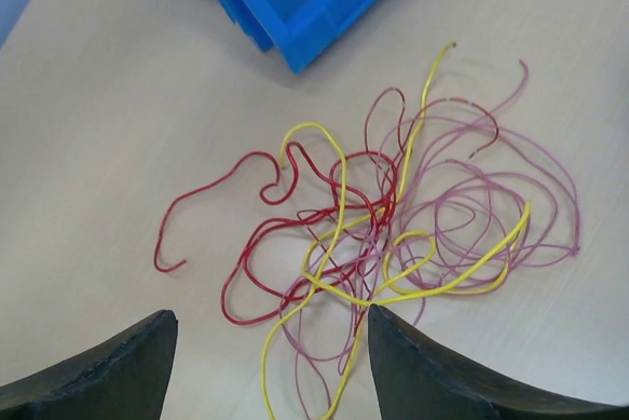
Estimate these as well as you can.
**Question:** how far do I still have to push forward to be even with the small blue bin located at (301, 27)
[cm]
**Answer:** Roughly 23.6 centimeters.

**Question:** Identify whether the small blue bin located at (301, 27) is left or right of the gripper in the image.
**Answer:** Right, I think.

